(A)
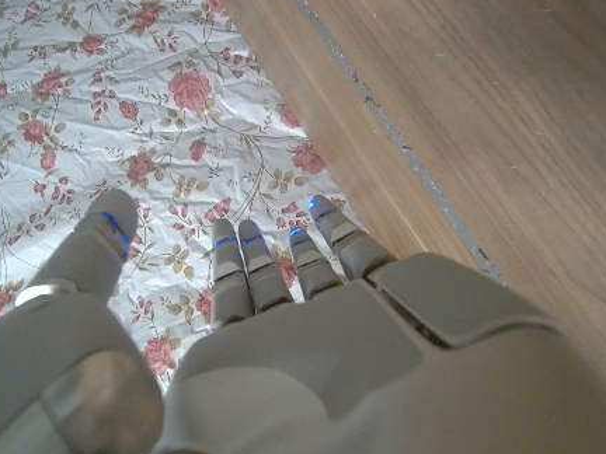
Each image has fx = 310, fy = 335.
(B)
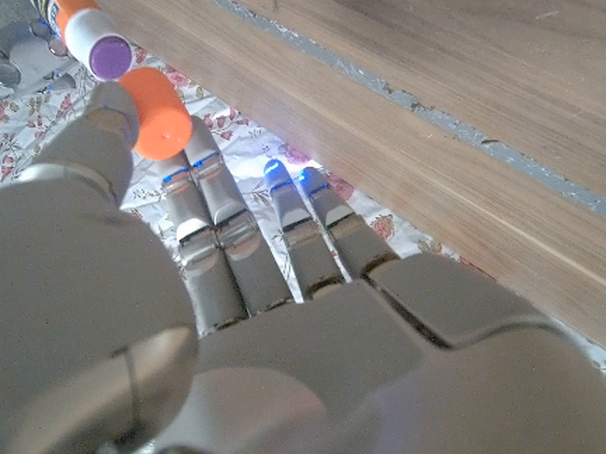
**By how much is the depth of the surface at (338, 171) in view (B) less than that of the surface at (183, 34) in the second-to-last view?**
4.6 inches

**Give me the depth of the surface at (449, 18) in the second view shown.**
About 7.2 inches

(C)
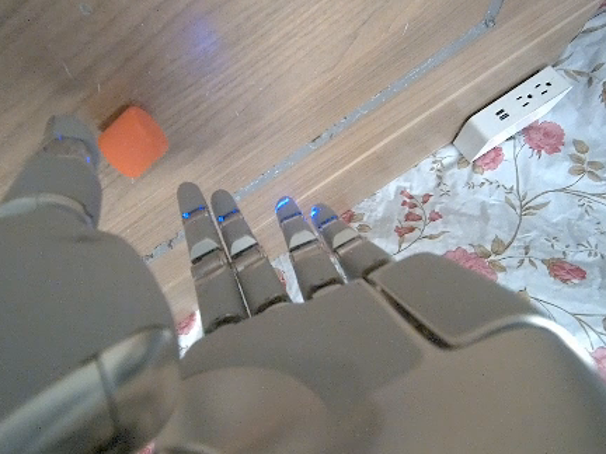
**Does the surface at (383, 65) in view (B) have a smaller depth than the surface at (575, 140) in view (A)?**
No

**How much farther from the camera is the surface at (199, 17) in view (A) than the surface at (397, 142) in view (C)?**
8.2 inches

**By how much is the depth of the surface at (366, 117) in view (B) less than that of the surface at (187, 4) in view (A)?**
12.1 inches

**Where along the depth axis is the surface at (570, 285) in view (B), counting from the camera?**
About 14.3 inches

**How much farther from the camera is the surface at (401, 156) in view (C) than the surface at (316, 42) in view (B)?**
8.4 inches

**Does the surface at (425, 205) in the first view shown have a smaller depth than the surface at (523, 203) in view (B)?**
No

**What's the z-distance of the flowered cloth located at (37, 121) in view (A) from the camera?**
About 22.7 inches

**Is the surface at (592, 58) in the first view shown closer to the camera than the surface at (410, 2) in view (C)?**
Yes

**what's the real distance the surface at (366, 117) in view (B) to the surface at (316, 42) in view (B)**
About 3.4 inches

